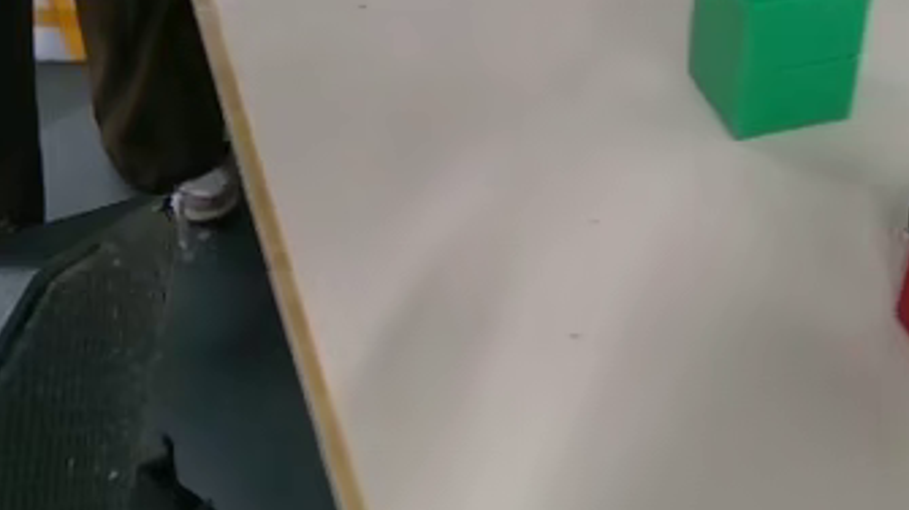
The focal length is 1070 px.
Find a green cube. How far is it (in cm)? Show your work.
Pixel: (782, 4)
Opposite edges: (692, 24), (860, 37)
Apparent size = sqrt((860 - 692)^2 + (37 - 24)^2) = 169 px
Physical size ≈ 4.2 cm
Distance from the camera = focal length * physical size / apparent size = 1070 * 4.2 / 169 = 26.6 cm
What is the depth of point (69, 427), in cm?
7.6
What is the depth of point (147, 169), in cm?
123.1
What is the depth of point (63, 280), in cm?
7.9
